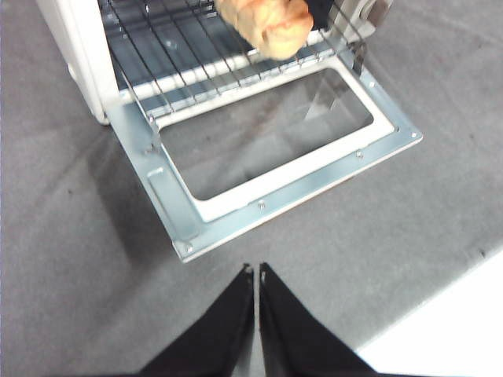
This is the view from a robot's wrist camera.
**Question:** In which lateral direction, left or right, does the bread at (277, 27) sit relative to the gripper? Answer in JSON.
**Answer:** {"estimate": "right"}

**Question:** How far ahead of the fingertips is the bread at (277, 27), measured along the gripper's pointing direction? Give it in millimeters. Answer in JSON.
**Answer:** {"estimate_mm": 237}

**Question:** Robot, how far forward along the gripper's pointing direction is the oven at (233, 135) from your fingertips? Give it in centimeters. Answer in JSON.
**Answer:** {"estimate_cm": 28.2}

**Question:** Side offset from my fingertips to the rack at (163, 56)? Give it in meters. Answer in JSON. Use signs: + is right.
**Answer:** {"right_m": -0.098}

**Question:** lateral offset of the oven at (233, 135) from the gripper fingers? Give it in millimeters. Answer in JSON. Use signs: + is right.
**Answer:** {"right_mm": -27}

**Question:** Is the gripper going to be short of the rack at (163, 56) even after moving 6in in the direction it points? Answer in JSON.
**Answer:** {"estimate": true}

